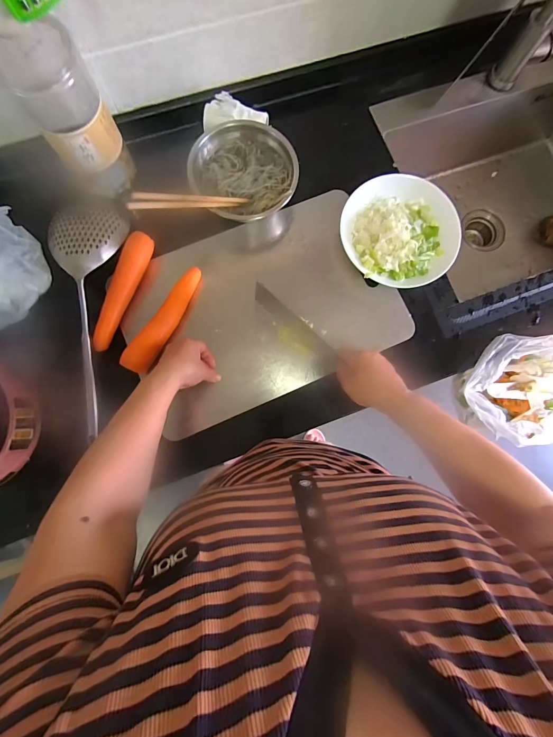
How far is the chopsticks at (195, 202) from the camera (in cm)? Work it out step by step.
Edge pixels: (128, 201), (250, 200)
Actual span ≈ 18.2 cm
Span in the image = sqrt((250 - 128)^2 + (201 - 200)^2) = 122 px
Focal length ≈ 320 px
Depth = focal length * actual span / span in the image = 320 * 18.2 / 122 = 47.7 cm
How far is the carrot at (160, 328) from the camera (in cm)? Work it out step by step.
Edge pixels: (199, 269), (129, 370)
Actual span ≈ 19.2 cm
Span in the image = sqrt((199 - 129)^2 + (370 - 269)^2) = 123 px
Depth = focal length * actual span / span in the image = 320 * 19.2 / 123 = 50.0 cm
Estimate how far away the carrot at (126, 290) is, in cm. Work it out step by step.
Edge pixels: (145, 233), (96, 351)
Actual span ≈ 20.2 cm
Span in the image = sqrt((145 - 96)^2 + (351 - 233)^2) = 128 px
Depth = focal length * actual span / span in the image = 320 * 20.2 / 128 = 50.5 cm
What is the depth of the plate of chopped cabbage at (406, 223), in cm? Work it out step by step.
Edge pixels: (339, 230), (461, 230)
Actual span ≈ 20.6 cm
Span in the image = 461 - 339 = 122 px
Depth = focal length * actual span / span in the image = 320 * 20.6 / 122 = 54.0 cm
